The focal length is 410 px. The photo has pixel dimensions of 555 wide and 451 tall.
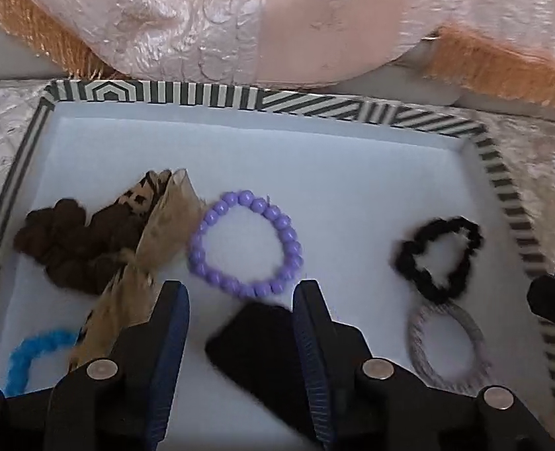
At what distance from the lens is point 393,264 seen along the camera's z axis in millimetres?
248

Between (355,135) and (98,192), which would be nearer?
(98,192)

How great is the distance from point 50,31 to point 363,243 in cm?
28.6

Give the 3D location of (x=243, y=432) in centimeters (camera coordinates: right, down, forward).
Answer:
(-1.5, 10.4, 18.5)

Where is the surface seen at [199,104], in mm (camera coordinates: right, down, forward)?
(-52, -82, 263)

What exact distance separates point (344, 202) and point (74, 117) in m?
0.198

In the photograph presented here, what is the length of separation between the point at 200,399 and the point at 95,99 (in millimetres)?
203

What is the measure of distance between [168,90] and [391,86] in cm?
18.9

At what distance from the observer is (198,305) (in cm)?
21.2

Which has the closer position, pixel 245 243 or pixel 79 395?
pixel 79 395

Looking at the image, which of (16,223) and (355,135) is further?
(355,135)

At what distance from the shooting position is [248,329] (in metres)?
0.173

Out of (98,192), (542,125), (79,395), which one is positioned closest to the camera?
(79,395)

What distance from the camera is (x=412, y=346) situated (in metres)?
0.221

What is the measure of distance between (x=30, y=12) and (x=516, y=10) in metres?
0.392

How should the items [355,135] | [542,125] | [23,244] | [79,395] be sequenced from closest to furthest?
[79,395] → [23,244] → [355,135] → [542,125]

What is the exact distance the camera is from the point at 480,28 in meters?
0.269

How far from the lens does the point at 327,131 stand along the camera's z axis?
11.46 inches

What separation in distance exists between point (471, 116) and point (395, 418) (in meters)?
0.367

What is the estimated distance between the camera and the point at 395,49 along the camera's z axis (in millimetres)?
271

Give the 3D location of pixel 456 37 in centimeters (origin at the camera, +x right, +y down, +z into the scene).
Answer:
(14.6, -14.5, 27.6)

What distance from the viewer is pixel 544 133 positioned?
0.384m

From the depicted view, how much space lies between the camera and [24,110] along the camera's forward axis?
27.6cm
